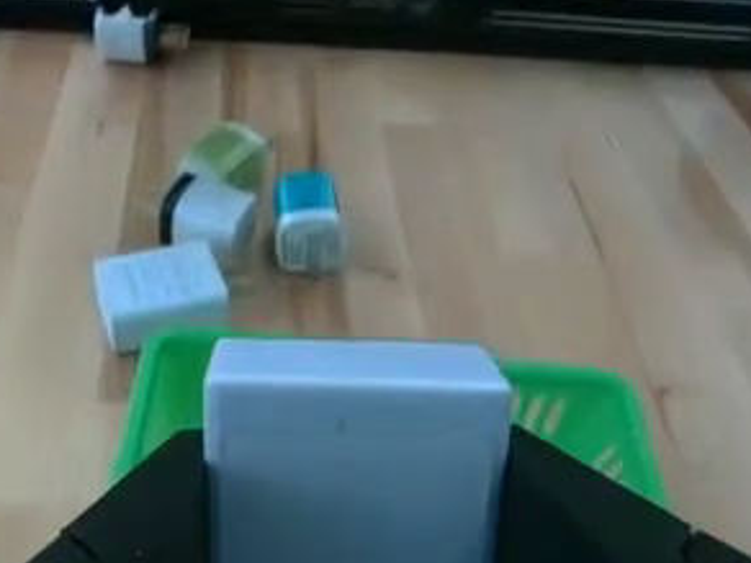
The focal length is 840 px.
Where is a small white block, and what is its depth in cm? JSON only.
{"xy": [160, 289], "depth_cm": 32.3}
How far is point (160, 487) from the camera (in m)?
0.085
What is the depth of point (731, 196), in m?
0.436
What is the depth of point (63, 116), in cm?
43.9
